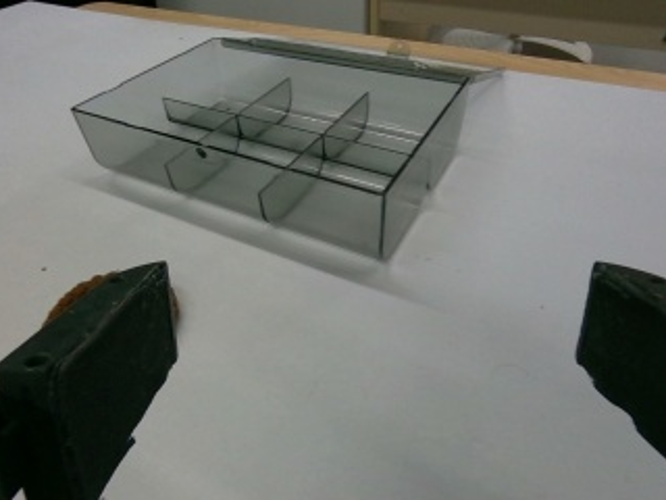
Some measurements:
Point 182,205 has a depth from the camera of 9.8 in.
From the camera, point 152,103 is more distant than point 354,392 by 4.8 in.
From where the picture was taken, point 490,371 is about 6.5 in away.
The distance between the camera and point 261,238 comes out to 8.9 in.
Measured from the camera, point 562,180 is 9.9 in away.
From where the picture was taken, point 59,67 is about 16.1 in away.
